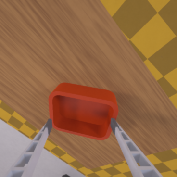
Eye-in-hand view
**Question:** I'm wondering how far the point at <8, 50> is from the tray at <83, 111>.
**Answer:** approx. 0.177 meters

**Question:** What's the distance between the point at <108, 39> and the point at <119, 15>?
**Answer:** approx. 0.029 meters

**Question:** Camera distance of the tray at <83, 111>?
**Answer:** approx. 0.202 meters

**Question:** Would the point at <64, 153> be more than 0.4 meters from the camera in this shot? Write 1 for yes and 0 for no.
**Answer:** 0

**Question:** Which is closer to the camera if you compare the point at <126, 128> and the point at <108, 39>?
**Answer:** the point at <108, 39>

**Question:** So how much further back is the point at <8, 50> than the point at <118, 18>, then?
**Answer:** approx. 0.034 meters

**Question:** Quick one: depth of the point at <30, 93>?
**Answer:** approx. 0.201 meters

**Question:** is the camera less than 0.096 meters away from the point at <119, 15>
Write 1 for yes and 0 for no.
**Answer:** 0

